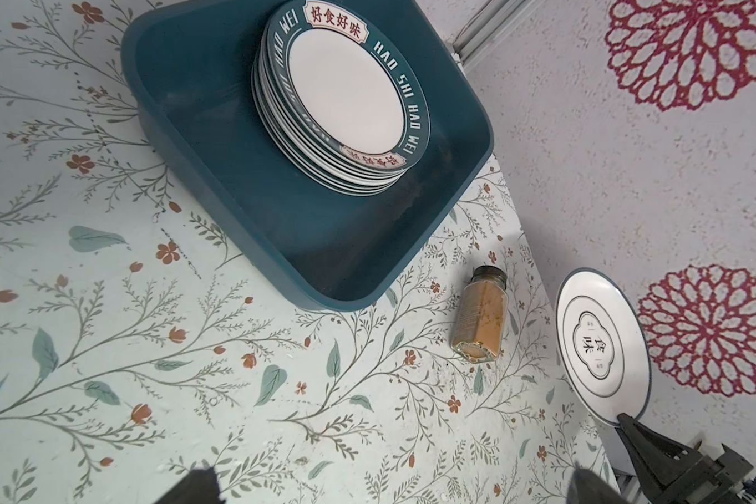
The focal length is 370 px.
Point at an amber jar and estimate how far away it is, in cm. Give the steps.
Pixel: (483, 306)
Endpoints: (472, 362), (492, 266)
Size in pixels = √((492 - 472)² + (362 - 266)²) = 98 px
Actual size ≈ 11.3 cm
Depth = focal length × actual size / size in pixels = 370 × 11.3 / 98 = 42.7 cm
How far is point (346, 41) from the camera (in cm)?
39.2
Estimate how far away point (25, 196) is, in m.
0.247
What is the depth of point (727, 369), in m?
0.498
